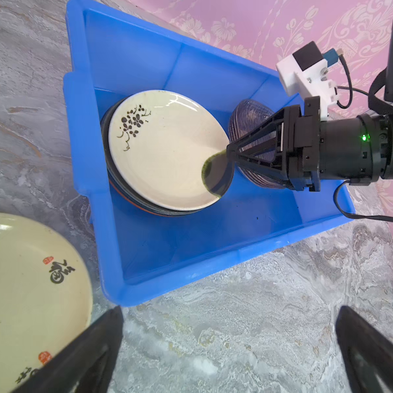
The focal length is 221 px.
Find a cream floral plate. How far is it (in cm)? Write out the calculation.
Location: (162, 150)
Edge pixels: (108, 140), (212, 156)
Apparent size = √((212 − 108)² + (156 − 140)²) = 105 px
Real size ≈ 12.5 cm
Depth = focal length × real size / apparent size = 221 × 12.5 / 105 = 26.3 cm
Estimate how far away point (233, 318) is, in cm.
28.5
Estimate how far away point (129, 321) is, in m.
0.220
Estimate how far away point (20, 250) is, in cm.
18.8
